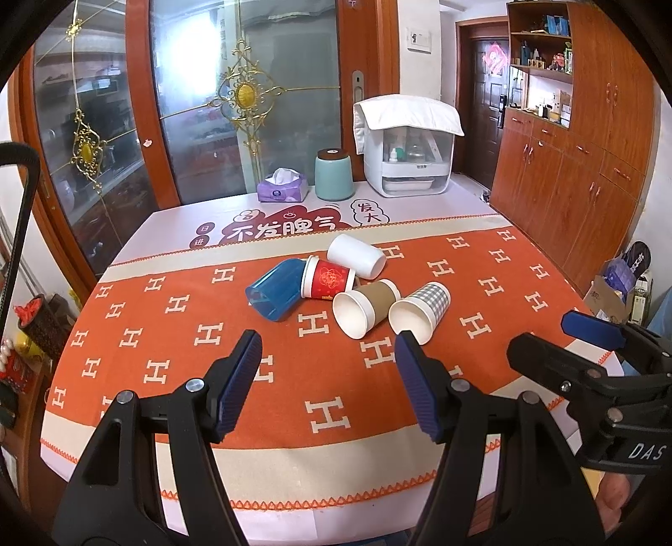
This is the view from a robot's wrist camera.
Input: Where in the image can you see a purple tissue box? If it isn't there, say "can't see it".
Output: (282, 187)
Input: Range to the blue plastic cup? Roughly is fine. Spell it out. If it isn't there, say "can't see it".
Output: thirty-eight centimetres
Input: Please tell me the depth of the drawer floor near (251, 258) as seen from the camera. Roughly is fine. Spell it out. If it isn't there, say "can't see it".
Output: can't see it
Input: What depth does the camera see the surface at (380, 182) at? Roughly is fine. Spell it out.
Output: seventy-one centimetres
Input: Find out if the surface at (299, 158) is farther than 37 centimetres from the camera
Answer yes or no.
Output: yes
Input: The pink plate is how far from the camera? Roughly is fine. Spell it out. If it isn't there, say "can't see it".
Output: can't see it
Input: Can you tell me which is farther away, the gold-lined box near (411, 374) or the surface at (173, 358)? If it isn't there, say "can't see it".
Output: can't see it
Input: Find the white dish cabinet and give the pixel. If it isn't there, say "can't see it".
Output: (405, 159)
